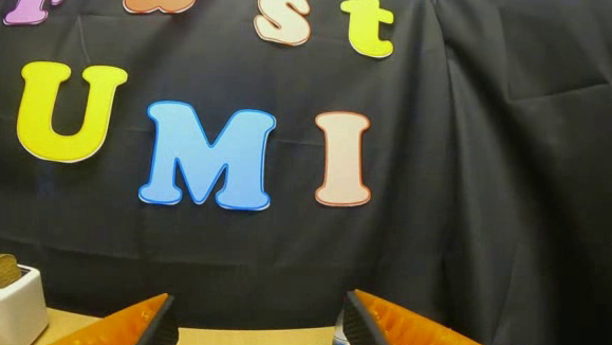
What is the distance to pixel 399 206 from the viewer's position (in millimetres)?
981

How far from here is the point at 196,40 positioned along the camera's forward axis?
2.900 ft

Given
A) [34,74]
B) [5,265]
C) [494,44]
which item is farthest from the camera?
[494,44]

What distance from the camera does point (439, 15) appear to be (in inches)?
49.42

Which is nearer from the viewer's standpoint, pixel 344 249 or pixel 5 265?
pixel 5 265

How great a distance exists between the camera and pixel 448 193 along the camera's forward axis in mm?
960

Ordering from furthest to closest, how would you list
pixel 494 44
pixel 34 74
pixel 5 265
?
pixel 494 44 → pixel 34 74 → pixel 5 265

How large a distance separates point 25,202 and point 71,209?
0.476ft

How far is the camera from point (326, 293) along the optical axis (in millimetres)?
904

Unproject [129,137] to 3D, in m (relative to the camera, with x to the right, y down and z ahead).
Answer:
(-0.455, -0.101, 0.794)

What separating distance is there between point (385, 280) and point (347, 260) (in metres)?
0.134

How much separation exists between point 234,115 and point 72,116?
1.475ft

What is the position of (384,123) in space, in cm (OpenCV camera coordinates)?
(24.4, -16.8, 102.4)

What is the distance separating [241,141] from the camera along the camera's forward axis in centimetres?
89.0

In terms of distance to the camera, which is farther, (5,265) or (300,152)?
(300,152)

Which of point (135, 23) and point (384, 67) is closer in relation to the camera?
point (135, 23)

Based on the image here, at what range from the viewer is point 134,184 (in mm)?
788

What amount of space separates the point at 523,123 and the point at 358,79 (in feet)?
1.758

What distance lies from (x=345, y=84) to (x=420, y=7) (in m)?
0.597

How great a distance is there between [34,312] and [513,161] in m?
1.221

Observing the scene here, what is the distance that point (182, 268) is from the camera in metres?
0.804

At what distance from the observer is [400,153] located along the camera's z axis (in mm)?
1022

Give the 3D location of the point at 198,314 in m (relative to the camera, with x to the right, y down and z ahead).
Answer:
(-0.271, 0.433, 0.800)
